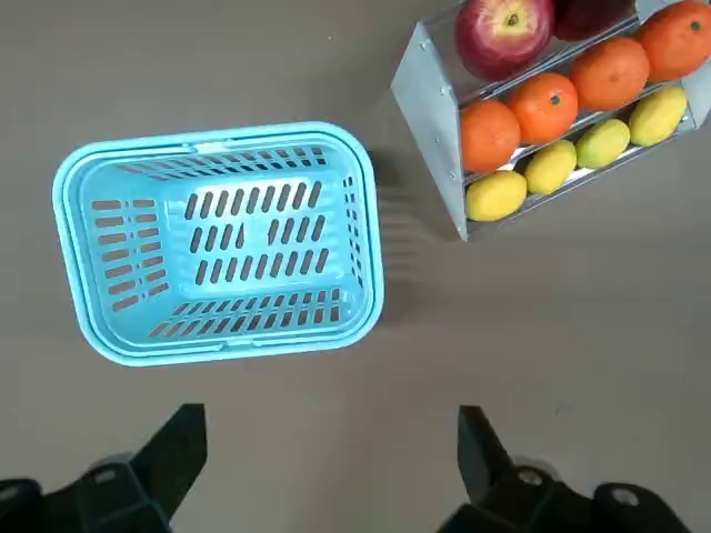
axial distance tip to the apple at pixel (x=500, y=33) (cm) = 21.8
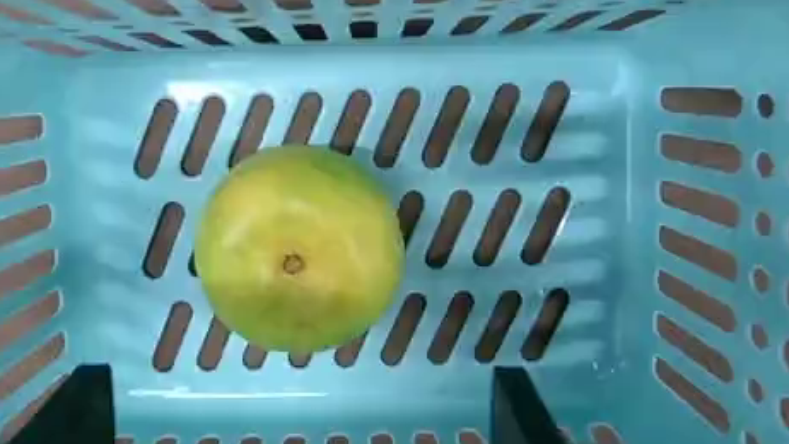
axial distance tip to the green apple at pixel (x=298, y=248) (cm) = 8.5
